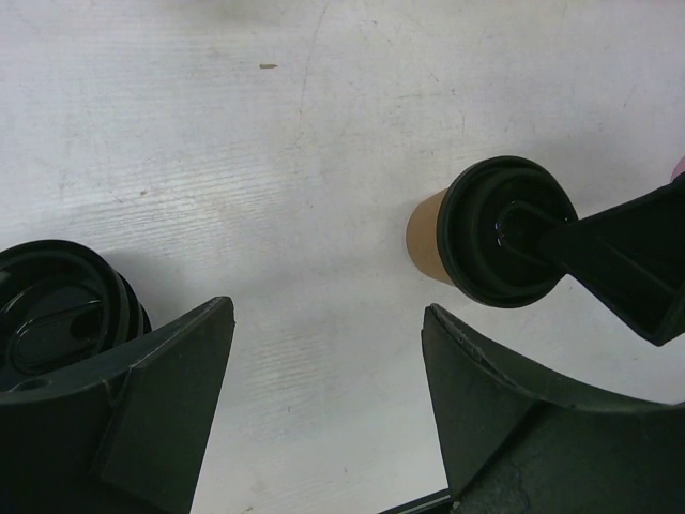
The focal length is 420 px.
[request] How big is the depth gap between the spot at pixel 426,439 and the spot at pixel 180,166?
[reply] 0.052 m
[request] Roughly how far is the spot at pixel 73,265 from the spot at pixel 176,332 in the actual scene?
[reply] 0.126 m
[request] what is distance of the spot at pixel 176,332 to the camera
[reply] 0.108 m
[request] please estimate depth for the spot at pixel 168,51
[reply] 0.280 m
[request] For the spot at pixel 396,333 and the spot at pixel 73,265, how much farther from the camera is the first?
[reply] 0.127 m
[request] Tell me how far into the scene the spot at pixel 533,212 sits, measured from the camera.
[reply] 0.235 m
